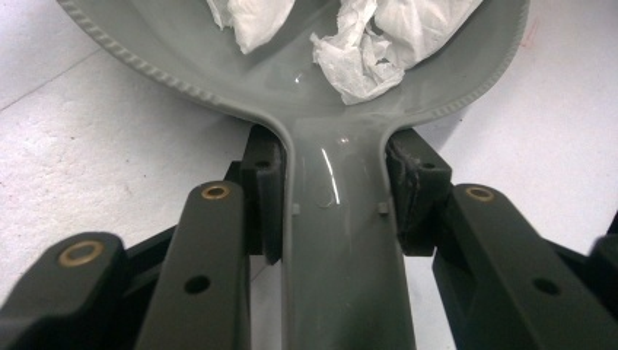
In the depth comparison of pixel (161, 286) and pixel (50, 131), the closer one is pixel (161, 286).
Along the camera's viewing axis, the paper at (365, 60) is 11 centimetres out.
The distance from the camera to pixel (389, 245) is 8 centimetres.
